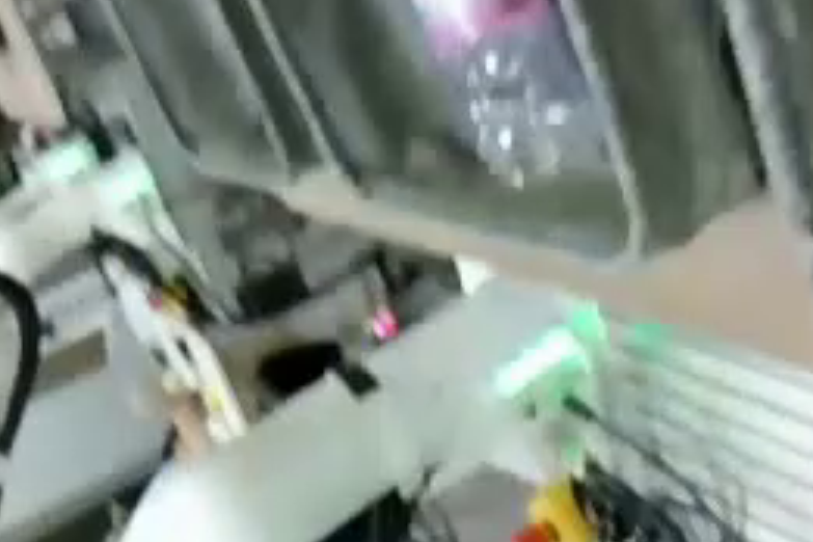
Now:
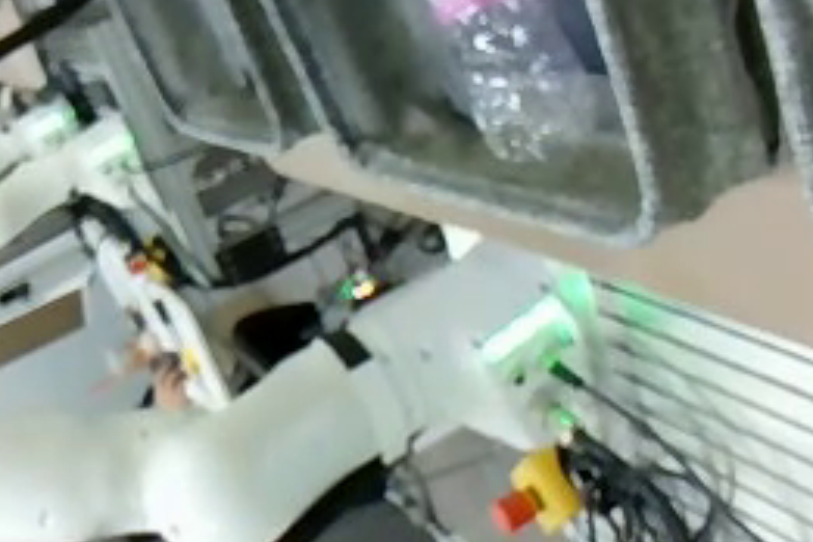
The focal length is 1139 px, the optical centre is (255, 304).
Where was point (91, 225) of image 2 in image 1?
[113, 263]
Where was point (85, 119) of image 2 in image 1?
[105, 156]
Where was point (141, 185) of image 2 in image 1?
[162, 223]
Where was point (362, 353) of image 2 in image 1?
[372, 384]
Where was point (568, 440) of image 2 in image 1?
[581, 473]
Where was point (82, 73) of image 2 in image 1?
[102, 110]
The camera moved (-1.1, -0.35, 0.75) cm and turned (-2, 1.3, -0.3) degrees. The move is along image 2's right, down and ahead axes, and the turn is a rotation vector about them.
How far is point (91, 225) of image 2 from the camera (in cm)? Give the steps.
In image 1: (113, 263)
Lens distortion: small
Corrected for the turn = (113, 263) rotated by (2, -1.3, 0.3) degrees = (87, 222)
Disparity in x = 87 − 91 = -4 px, too small to triangulate
Depth ≈ 274.9 cm
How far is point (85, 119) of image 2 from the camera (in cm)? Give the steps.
In image 1: (105, 156)
Lens distortion: small
Corrected for the turn = (105, 156) rotated by (2, -1.3, 0.3) degrees = (79, 114)
Disparity in x = 79 − 85 = -6 px, too small to triangulate
Depth ≈ 239.9 cm
